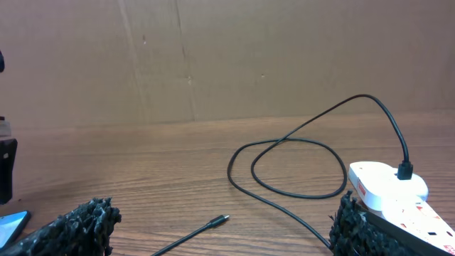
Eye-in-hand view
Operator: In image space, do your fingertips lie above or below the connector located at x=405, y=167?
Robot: below
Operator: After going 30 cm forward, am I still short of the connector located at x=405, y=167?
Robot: no
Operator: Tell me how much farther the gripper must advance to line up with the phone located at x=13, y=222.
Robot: ~18.3 cm
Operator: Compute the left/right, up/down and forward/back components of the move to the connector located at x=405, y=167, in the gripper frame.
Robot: 22.0 cm right, 9.0 cm down, 16.4 cm forward
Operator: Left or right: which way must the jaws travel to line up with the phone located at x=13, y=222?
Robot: left
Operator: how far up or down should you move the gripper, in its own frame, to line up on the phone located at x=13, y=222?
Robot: 20.7 cm down
